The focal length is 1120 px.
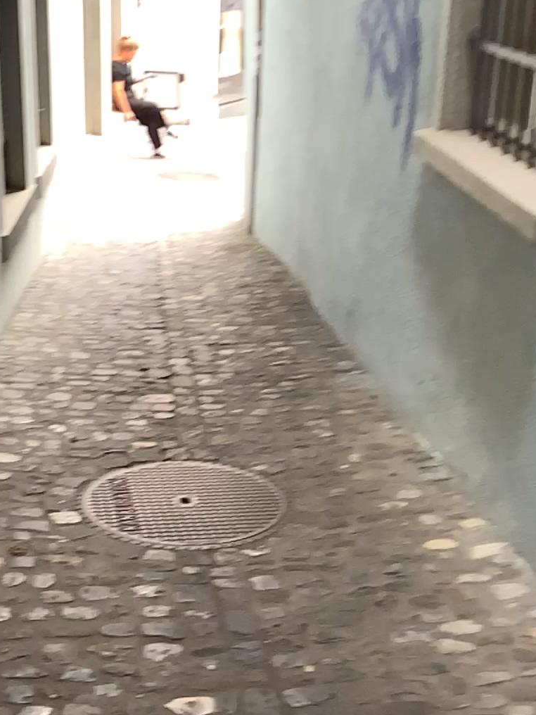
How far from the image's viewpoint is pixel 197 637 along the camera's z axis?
9.57 ft

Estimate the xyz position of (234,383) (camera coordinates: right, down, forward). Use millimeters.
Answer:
(-147, 116, 4868)

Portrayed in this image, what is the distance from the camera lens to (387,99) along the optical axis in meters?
4.82

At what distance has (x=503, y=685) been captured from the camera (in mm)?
2708

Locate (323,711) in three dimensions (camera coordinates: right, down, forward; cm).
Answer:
(13, 83, 262)

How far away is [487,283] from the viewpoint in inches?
145

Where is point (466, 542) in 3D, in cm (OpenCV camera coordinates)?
(60, 56, 343)

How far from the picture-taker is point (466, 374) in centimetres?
385

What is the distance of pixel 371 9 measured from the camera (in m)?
5.00

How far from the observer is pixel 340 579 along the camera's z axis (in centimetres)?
324

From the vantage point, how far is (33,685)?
2.65 metres

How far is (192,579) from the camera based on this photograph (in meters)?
3.22
